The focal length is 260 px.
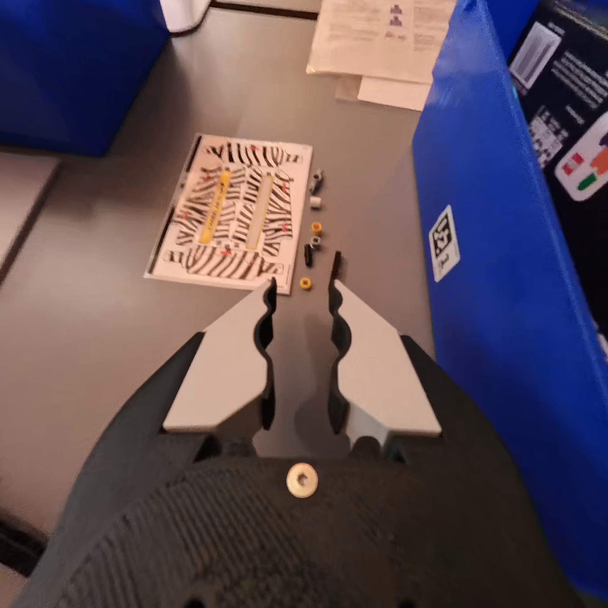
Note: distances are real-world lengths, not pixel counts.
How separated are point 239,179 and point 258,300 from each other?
0.15 m

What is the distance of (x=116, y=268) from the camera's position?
0.604 feet

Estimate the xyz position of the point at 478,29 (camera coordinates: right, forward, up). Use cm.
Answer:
(8.9, 12.9, 13.9)

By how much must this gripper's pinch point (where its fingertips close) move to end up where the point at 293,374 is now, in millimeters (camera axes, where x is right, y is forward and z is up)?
(-7, 10, -59)

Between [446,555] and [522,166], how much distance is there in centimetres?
12.2

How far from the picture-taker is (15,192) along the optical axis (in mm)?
201

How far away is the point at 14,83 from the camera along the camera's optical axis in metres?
0.16

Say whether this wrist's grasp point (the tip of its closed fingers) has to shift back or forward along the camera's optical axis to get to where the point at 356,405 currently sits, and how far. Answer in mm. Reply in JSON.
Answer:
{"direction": "back", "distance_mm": 84}

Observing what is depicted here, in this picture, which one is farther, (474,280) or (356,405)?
(474,280)

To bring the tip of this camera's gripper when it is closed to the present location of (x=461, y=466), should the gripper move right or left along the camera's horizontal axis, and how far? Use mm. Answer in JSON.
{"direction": "right", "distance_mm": 35}

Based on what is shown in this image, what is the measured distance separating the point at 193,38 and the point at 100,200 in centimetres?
23.0

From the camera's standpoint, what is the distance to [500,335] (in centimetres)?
10.6

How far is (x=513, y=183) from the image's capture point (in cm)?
10.0

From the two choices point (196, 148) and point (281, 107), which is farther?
point (281, 107)

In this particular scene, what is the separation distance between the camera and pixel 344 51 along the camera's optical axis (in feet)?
0.93

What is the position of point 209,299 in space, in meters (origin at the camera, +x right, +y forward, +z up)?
(-0.066, 0.178, 0.003)

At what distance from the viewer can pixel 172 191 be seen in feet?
0.69

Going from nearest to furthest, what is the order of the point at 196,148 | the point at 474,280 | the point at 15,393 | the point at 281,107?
the point at 474,280
the point at 15,393
the point at 196,148
the point at 281,107

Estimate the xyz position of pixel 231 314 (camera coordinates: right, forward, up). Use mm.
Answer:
(-29, 102, -4)

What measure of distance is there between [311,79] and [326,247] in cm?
20.2

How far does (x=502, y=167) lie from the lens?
108 mm

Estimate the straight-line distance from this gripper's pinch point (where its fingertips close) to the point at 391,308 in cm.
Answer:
7.0

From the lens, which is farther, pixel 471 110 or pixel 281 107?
pixel 281 107

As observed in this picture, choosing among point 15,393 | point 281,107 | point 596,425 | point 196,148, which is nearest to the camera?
point 596,425

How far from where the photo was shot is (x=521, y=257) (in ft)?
0.31

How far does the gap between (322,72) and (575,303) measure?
318mm

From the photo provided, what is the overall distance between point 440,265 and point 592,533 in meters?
0.13
